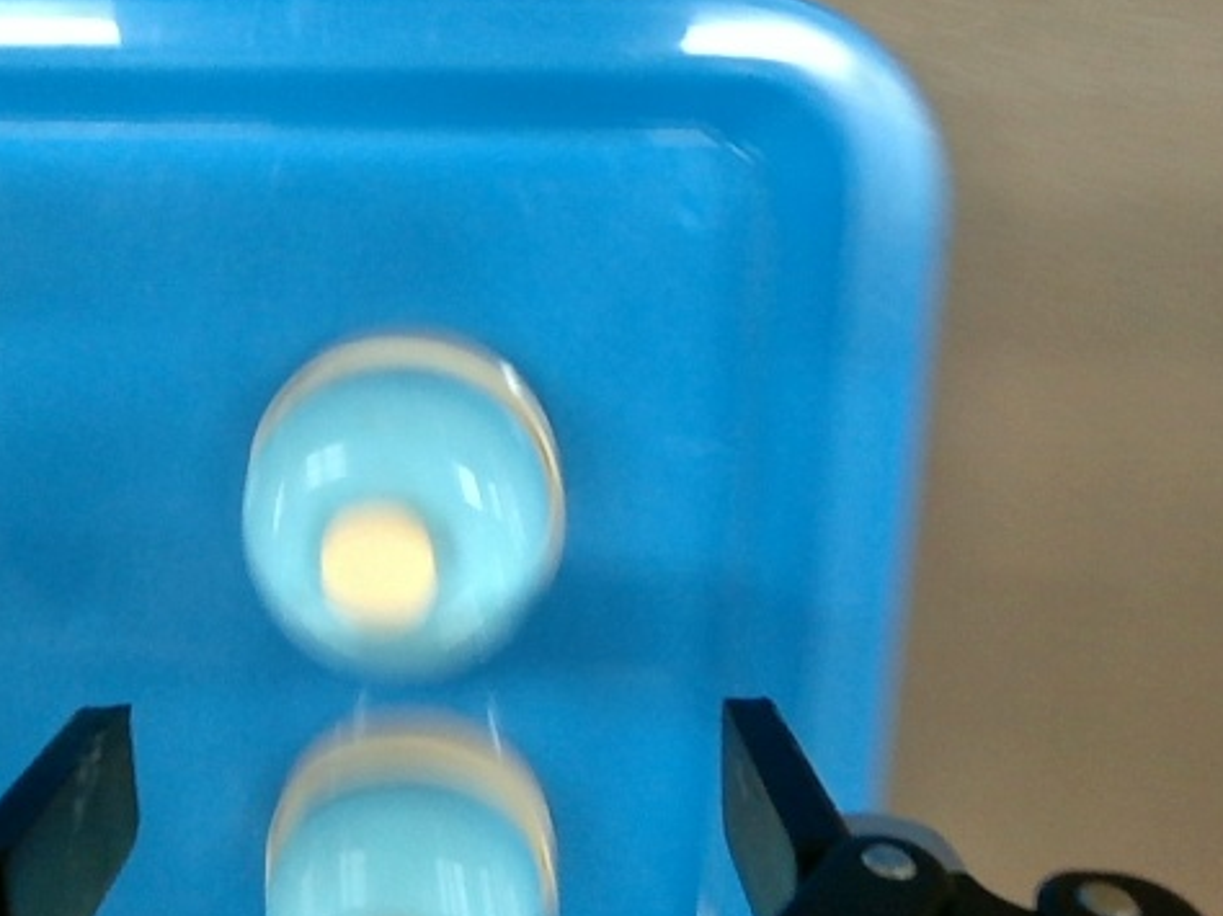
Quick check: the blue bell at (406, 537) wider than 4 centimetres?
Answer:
yes
